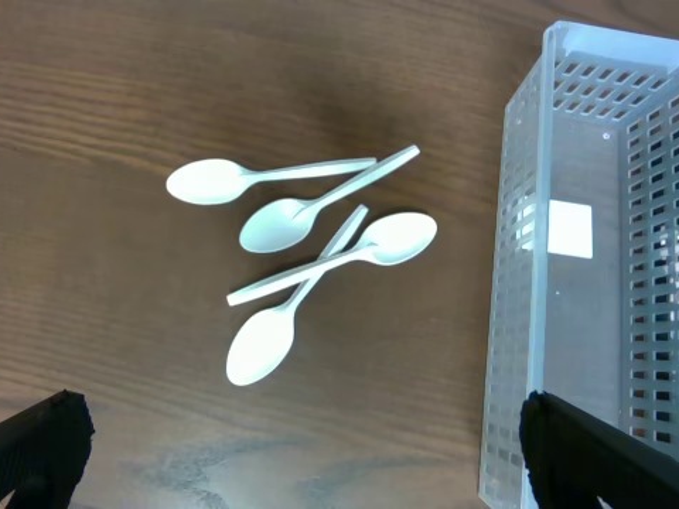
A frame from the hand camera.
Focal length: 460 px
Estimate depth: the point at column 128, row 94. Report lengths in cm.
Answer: 37.1 cm
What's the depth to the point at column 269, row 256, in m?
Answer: 0.355 m
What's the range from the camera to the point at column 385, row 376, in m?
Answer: 0.345 m
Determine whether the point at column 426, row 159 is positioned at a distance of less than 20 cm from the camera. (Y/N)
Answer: N
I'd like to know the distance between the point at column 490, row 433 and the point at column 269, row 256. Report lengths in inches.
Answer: 8.0 in
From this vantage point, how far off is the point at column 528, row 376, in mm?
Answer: 275 mm
